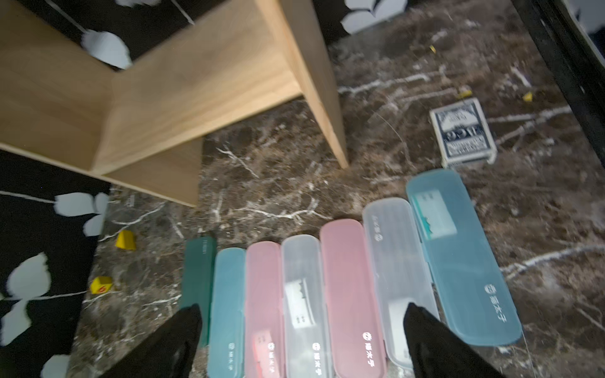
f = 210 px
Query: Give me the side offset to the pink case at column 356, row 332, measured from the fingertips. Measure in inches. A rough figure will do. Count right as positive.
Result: 3
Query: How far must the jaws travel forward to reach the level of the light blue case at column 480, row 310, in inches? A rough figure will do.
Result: 5
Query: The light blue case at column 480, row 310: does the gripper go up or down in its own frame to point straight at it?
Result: down
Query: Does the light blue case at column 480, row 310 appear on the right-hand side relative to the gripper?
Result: yes
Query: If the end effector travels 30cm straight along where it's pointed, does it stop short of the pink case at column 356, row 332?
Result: no
